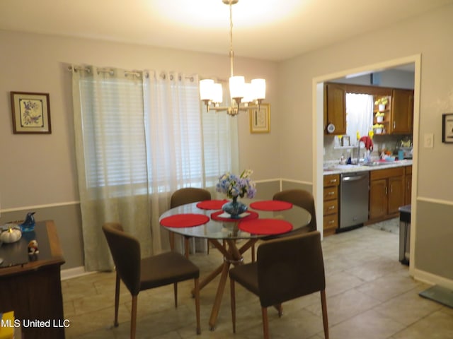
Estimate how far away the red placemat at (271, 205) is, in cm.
287.3
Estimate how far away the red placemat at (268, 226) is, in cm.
227.9
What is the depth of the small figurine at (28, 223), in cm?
227.0
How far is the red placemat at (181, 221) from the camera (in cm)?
246.3
